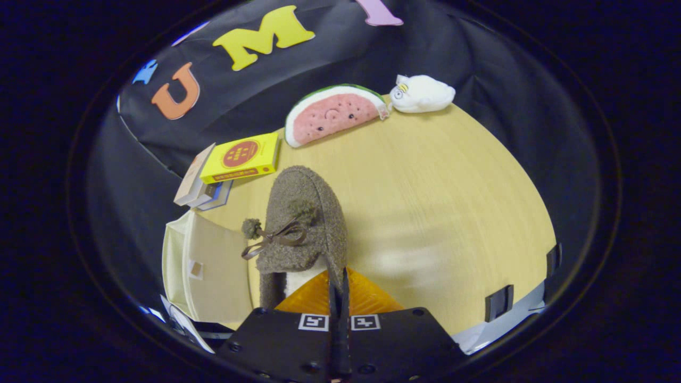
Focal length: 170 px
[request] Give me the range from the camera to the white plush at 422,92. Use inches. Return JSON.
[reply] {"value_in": 13}
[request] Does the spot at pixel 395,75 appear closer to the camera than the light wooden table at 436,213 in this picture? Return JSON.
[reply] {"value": false}
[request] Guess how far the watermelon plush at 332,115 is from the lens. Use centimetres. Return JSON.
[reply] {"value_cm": 40}
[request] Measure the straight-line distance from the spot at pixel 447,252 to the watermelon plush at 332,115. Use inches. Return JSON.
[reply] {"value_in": 17}
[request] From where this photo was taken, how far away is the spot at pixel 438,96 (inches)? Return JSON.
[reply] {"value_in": 13}
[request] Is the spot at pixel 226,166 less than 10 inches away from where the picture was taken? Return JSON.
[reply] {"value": false}
